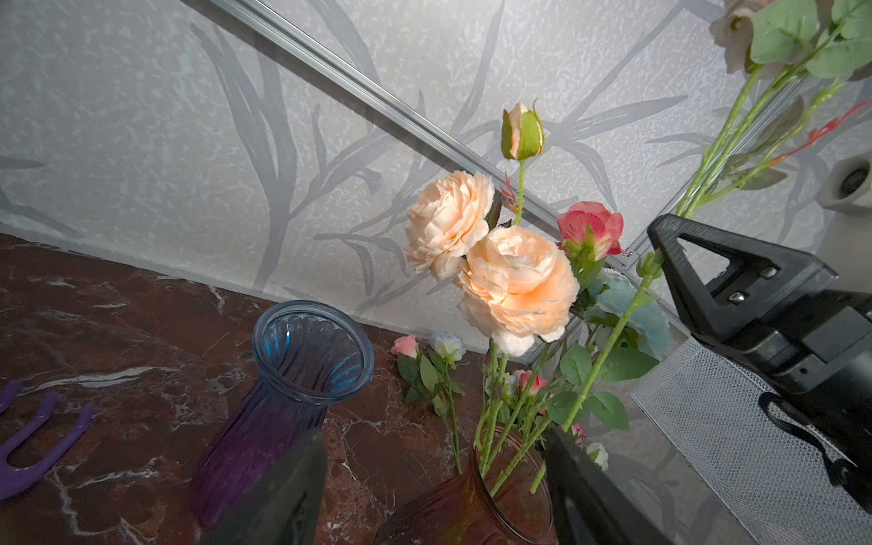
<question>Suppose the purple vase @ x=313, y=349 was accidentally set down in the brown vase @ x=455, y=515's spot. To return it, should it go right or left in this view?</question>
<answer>Left</answer>
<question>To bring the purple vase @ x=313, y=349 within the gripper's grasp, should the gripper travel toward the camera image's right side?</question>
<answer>No</answer>
